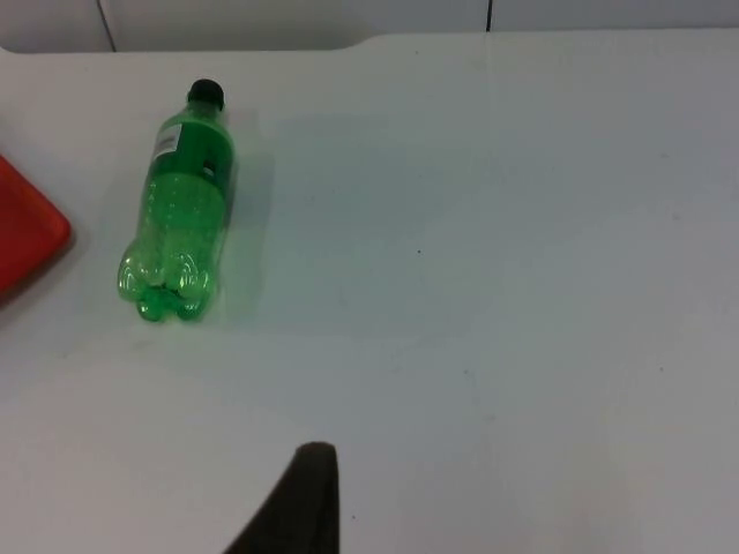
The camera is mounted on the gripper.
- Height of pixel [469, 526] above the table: 0 millimeters.
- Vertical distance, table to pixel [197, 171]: 57 millimeters.
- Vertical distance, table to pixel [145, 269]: 46 millimeters.
